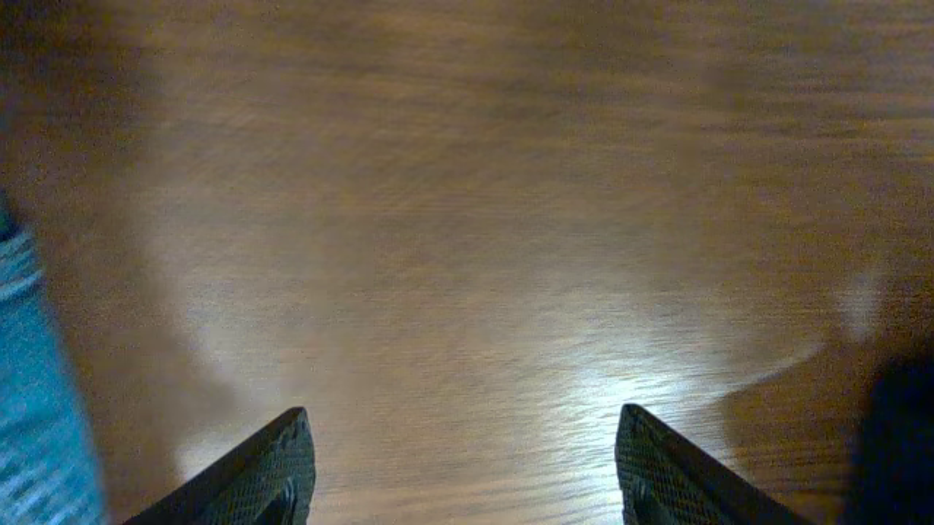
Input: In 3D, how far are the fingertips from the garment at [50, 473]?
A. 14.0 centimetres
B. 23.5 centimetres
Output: A
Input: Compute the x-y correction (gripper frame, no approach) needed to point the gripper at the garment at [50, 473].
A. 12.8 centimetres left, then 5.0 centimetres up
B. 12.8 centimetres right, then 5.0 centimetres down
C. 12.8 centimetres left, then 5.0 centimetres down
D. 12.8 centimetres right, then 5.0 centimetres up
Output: C
